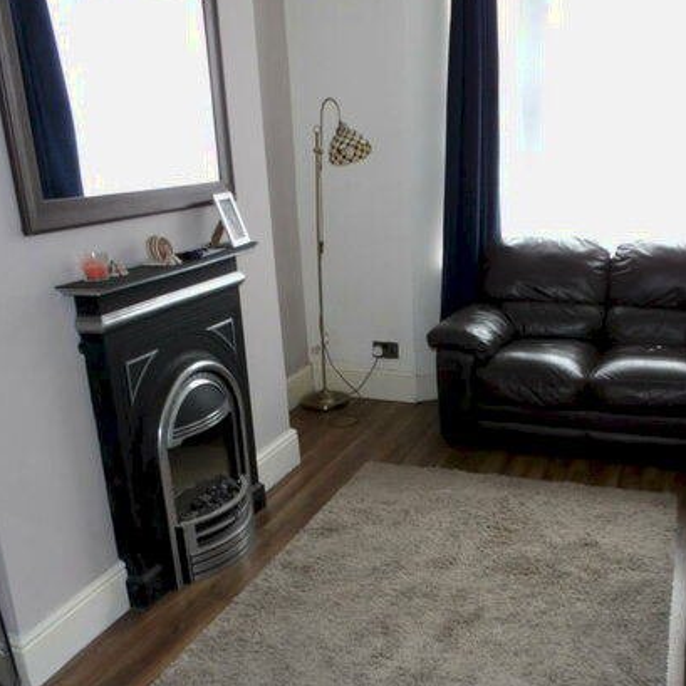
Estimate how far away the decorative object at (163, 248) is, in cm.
255.4
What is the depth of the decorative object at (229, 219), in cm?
295.0
